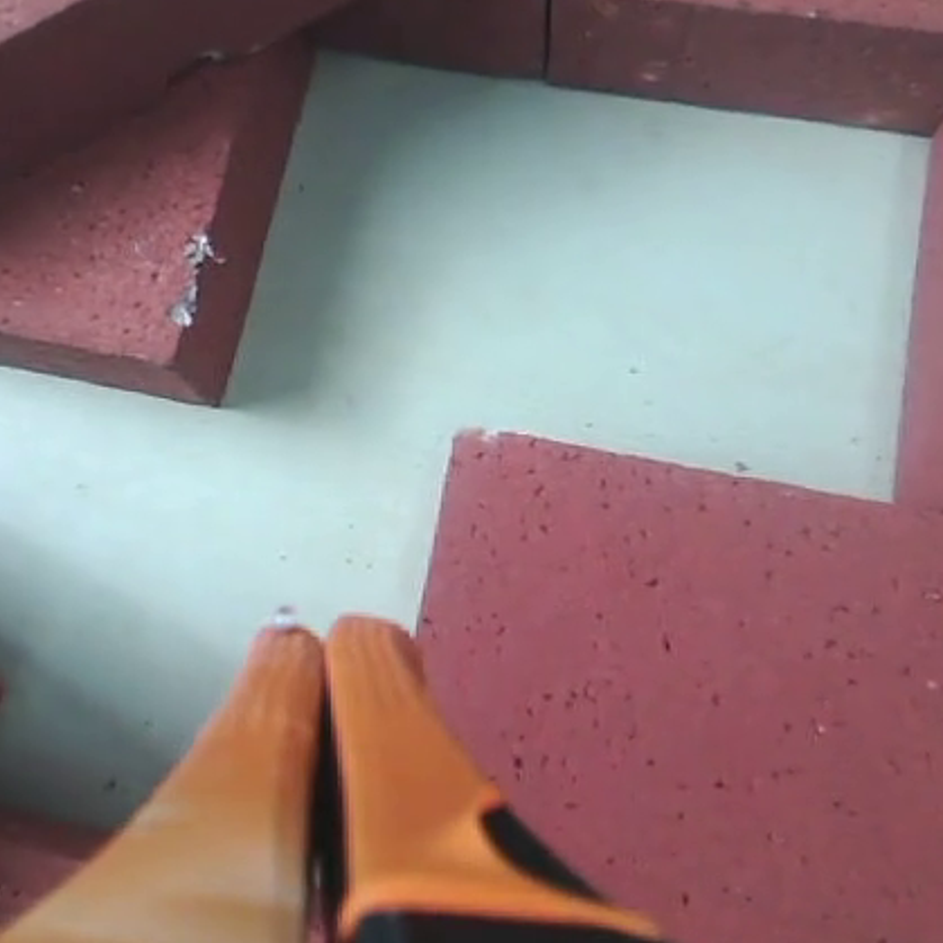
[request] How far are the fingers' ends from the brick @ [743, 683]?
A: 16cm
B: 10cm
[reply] A: 16cm
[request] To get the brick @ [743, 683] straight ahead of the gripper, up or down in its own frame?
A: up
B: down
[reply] B: down
